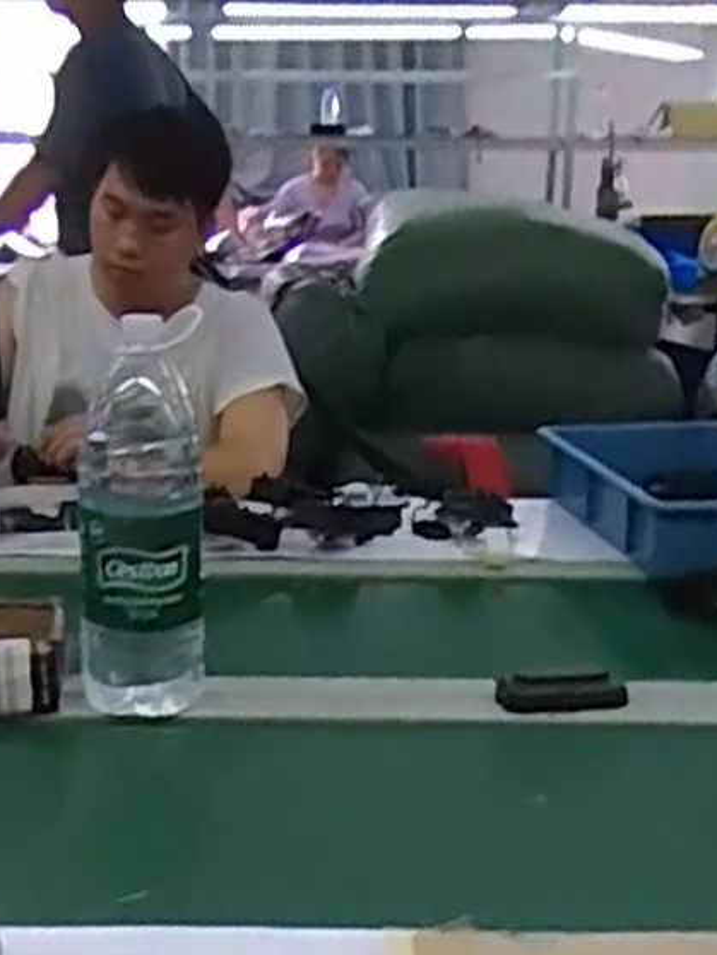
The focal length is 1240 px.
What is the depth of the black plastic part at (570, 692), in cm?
105.0
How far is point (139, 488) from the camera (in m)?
0.97
